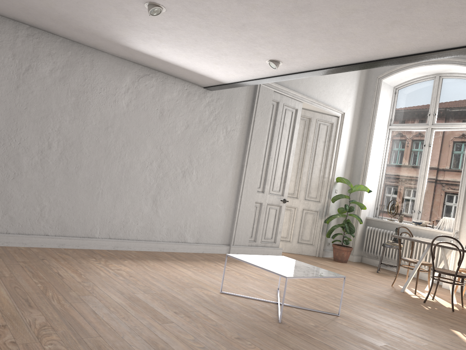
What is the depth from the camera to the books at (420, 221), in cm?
756.2
